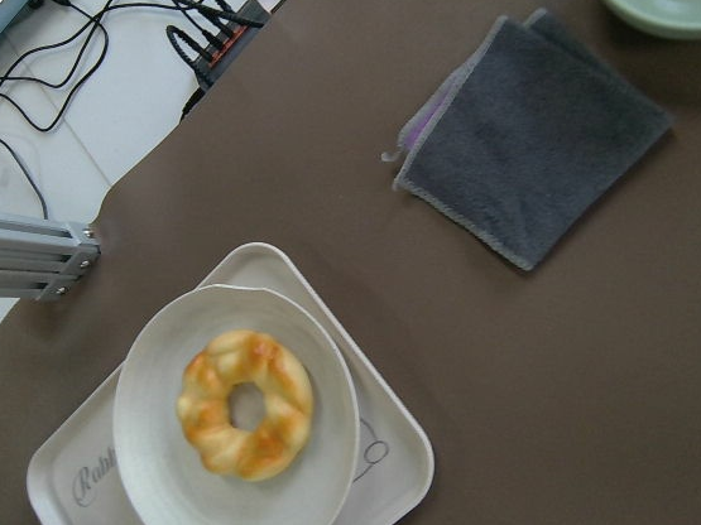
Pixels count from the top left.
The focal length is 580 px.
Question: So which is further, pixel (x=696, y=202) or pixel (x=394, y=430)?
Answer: pixel (x=394, y=430)

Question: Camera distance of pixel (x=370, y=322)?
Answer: ~0.408 metres

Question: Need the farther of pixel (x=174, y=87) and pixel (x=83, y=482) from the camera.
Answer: pixel (x=174, y=87)

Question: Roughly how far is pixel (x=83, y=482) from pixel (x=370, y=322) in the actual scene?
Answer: ~0.287 metres

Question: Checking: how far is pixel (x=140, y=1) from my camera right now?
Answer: ~0.643 metres

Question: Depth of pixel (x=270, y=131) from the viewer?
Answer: ~0.448 metres

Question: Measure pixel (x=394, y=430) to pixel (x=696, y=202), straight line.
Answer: ~0.235 metres

